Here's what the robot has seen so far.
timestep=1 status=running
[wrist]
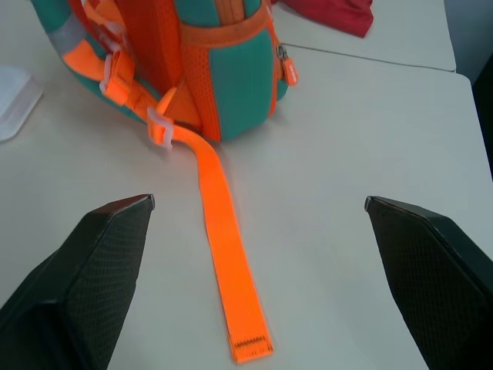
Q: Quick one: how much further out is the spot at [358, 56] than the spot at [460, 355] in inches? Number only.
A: 11.4
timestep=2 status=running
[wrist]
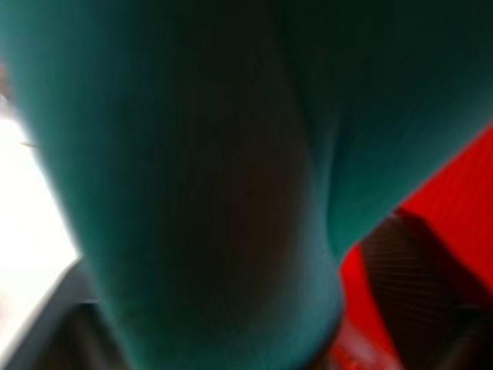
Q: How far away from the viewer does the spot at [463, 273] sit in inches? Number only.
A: 2.5
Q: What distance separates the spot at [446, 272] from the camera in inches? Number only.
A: 2.4
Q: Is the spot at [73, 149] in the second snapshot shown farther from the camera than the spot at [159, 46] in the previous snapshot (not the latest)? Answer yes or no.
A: no
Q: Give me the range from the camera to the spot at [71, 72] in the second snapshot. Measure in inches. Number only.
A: 1.8
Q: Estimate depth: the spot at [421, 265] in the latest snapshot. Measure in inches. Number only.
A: 2.6
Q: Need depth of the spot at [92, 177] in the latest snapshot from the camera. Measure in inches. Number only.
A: 2.2
